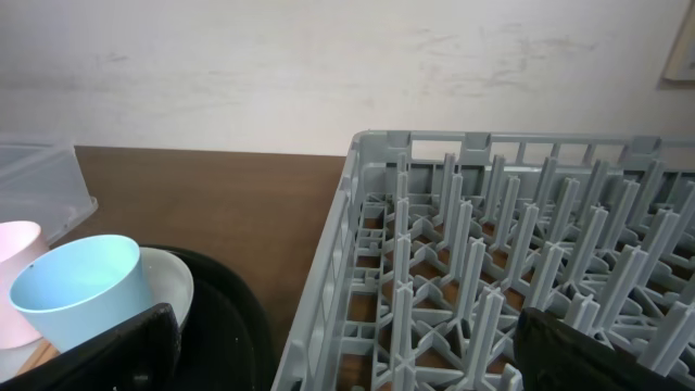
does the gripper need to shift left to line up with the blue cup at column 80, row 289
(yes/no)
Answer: yes
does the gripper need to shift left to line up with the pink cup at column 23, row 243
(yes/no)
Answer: yes
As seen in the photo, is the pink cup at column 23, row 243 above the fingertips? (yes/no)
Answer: yes
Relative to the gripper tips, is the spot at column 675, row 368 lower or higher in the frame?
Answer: lower
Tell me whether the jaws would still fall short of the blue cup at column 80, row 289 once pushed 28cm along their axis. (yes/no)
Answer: no
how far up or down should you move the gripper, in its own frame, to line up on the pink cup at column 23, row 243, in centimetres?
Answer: down: 8.5cm
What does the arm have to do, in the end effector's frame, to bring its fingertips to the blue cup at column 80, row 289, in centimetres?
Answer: left: 20.2cm, then down: 10.5cm, then forward: 13.8cm
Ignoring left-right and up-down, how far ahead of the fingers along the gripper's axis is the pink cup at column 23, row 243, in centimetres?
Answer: 17.1cm
